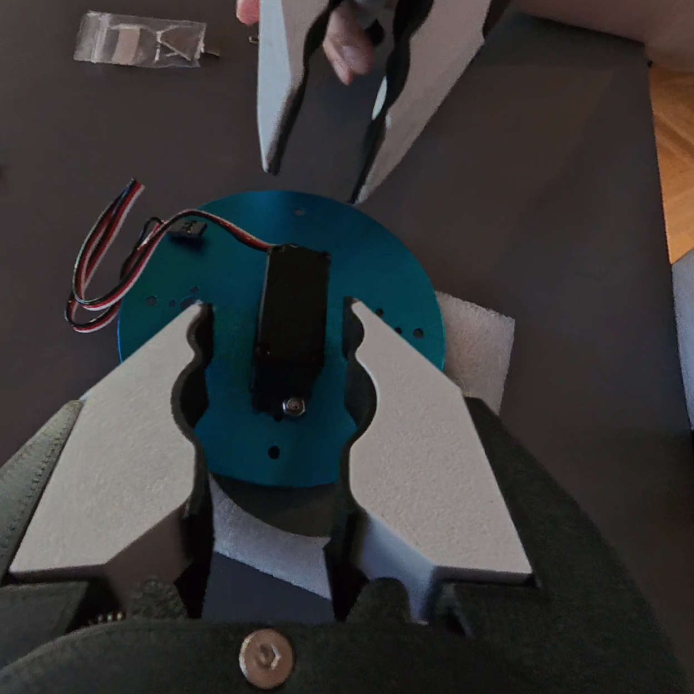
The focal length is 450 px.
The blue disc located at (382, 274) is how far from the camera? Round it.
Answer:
~7 inches
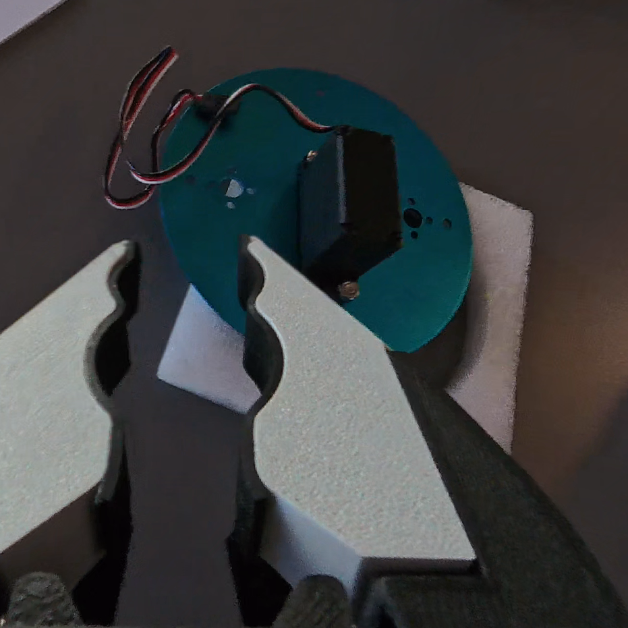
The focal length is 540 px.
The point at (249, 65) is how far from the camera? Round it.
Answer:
~9 inches
